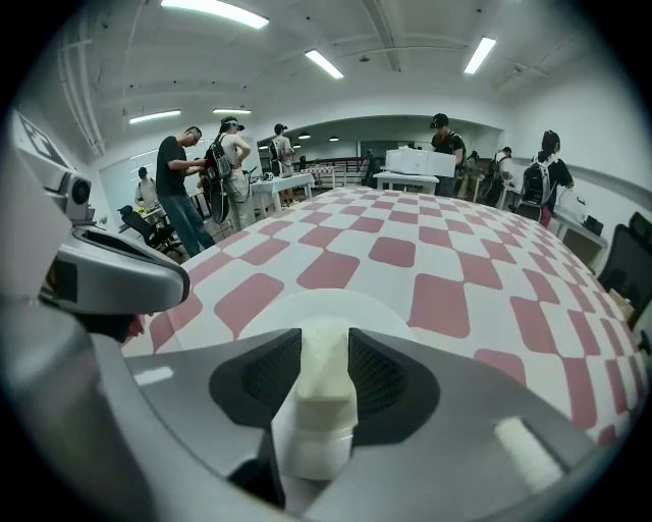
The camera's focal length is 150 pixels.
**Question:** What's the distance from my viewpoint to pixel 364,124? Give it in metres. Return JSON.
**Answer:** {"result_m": 3.954}

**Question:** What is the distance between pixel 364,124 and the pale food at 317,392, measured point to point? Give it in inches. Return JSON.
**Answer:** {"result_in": 231.4}

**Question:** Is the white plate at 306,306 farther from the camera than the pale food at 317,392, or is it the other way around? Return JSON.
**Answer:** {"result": "white plate"}

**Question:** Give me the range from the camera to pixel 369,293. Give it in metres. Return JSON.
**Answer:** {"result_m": 0.170}

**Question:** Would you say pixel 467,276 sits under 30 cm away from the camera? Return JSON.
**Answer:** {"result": true}

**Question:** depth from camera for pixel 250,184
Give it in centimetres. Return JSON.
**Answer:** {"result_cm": 175.6}

